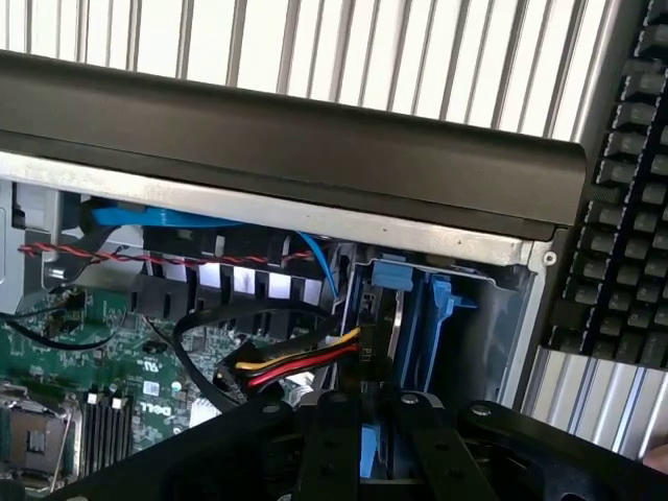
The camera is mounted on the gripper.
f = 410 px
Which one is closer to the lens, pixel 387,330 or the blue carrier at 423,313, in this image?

pixel 387,330

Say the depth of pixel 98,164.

~15.6 cm

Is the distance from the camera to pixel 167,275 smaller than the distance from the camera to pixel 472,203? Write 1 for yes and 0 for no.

0

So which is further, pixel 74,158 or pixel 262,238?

pixel 262,238

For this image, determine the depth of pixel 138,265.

~33.2 cm

